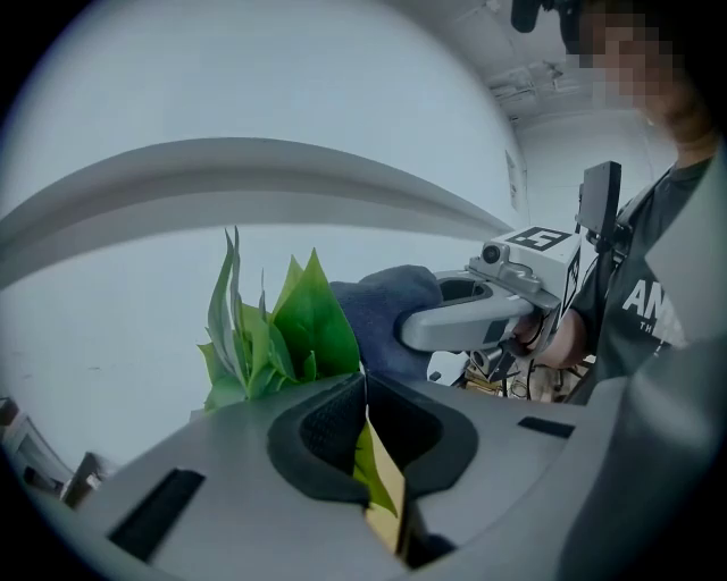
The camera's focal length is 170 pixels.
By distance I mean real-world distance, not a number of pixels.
For the log: distance between point 501,180 and point 493,201?
35.8 centimetres

Point 416,184 and point 493,201: which one is nearer to the camera?
point 416,184

What's the depth to point 501,180?
96.6 centimetres

How far does point 391,308 lie from the point of view of this shot?
10.4 centimetres

Compared with point 345,200, is point 475,263 closer to the camera? Write 1 for yes and 0 for no.
1

What is the distance between point 345,200 and point 475,263, measured point to point?
47.9 centimetres

Camera distance of point 516,288?
12.0 centimetres

How far are point 516,288 and point 391,308 from each other?
11.7 centimetres

